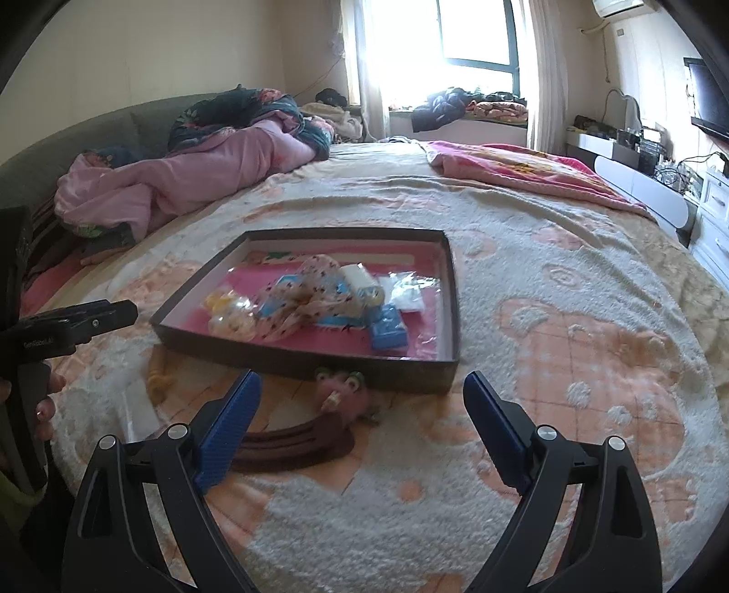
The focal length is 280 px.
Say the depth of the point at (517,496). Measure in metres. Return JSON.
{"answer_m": 0.12}
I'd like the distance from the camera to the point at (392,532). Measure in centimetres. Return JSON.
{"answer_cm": 11}
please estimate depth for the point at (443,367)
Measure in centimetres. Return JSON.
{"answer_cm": 18}
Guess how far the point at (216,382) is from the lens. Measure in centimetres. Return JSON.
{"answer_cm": 22}
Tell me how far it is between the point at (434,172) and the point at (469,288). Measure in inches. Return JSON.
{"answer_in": 23}
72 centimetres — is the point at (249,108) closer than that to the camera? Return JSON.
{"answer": false}
